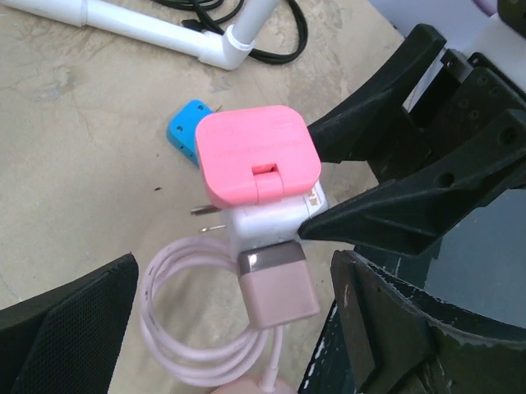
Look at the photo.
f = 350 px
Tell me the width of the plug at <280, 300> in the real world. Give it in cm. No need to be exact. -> 4
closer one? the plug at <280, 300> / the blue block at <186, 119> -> plug
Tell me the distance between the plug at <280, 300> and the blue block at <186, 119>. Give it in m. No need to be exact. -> 0.22
